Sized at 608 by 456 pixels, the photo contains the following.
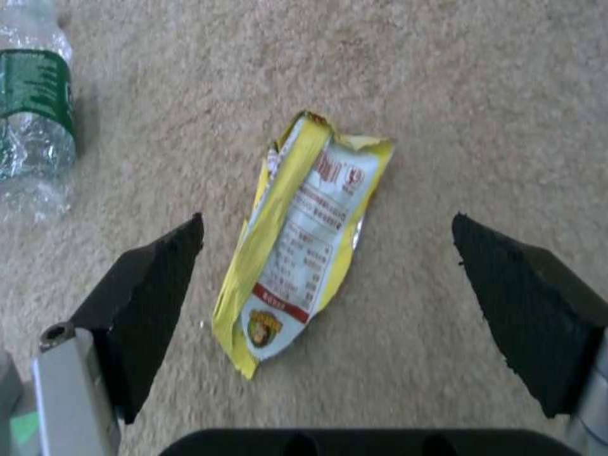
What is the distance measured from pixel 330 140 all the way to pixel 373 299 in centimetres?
6.3

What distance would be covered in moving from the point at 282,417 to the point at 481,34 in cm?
18.2

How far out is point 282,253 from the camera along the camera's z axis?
15.3cm

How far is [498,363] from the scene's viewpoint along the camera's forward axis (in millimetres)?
131

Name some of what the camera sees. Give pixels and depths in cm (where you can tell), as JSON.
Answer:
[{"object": "green-labelled clear plastic bottle", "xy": [35, 120]}, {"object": "flattened yellow foil wrapper", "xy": [303, 244], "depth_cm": 15.3}]

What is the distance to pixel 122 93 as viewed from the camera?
0.245 meters

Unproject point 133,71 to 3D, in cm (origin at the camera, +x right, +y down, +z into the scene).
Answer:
(-13.8, -9.4, 24.6)

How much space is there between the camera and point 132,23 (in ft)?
0.847

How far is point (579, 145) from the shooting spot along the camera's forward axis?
0.138 m

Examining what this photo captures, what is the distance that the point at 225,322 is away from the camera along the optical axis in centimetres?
14.8

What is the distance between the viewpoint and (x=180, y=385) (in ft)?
0.578

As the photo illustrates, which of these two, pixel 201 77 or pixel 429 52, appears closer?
pixel 429 52

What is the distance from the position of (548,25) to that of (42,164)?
0.319 metres

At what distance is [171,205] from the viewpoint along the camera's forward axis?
0.206 metres

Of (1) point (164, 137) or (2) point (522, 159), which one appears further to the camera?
(1) point (164, 137)

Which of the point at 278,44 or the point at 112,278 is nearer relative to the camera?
the point at 112,278

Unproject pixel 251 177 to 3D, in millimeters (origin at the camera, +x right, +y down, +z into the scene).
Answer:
(-34, -23, 190)

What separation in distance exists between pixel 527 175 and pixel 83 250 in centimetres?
27.9
